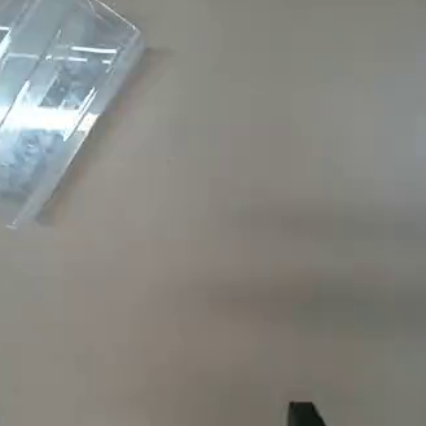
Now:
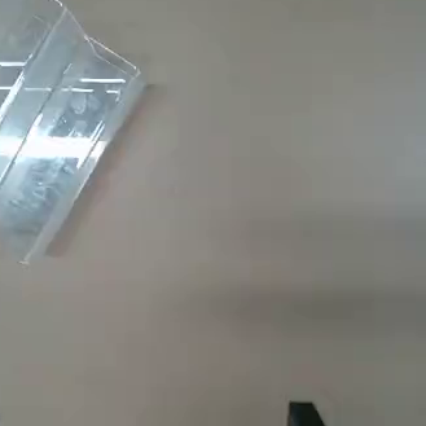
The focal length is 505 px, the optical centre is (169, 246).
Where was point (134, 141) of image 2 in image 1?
[129, 107]
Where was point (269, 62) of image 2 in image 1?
[275, 30]
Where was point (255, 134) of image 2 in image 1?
[256, 105]
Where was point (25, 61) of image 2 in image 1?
[13, 20]
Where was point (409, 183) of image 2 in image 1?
[412, 163]
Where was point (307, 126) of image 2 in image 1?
[310, 99]
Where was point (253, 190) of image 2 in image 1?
[250, 164]
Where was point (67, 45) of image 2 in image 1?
[62, 3]
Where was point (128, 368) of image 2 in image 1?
[115, 340]
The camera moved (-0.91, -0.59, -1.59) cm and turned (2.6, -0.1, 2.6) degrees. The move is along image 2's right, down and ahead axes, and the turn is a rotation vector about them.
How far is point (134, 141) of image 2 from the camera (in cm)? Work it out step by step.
Match in image 1: (129, 107)
Lens distortion: small
Without the rotation = (129, 107) rotated by (-2.6, 0.1, -2.6) degrees = (125, 133)
Shift in x = 125 - 134 = -9 px, too small to triangulate
Depth by eye ≈ 58.0 cm
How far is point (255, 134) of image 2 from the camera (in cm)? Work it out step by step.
Match in image 1: (256, 105)
Lens distortion: small
Without the rotation = (256, 105) rotated by (-2.6, 0.1, -2.6) degrees = (250, 126)
Shift in y = 126 - 134 = -8 px, too small to triangulate
Depth by eye ≈ 57.8 cm
